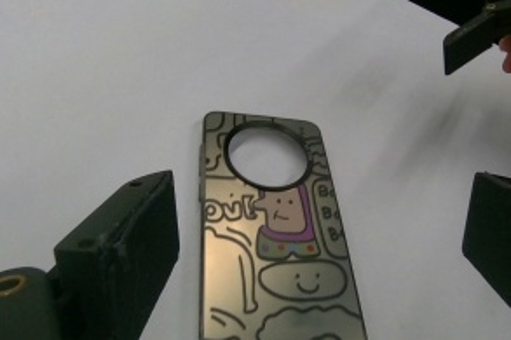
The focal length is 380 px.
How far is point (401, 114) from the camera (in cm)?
31.0
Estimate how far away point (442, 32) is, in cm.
41.4
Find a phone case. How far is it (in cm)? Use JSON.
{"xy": [283, 335], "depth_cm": 17.1}
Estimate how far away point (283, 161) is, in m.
0.249
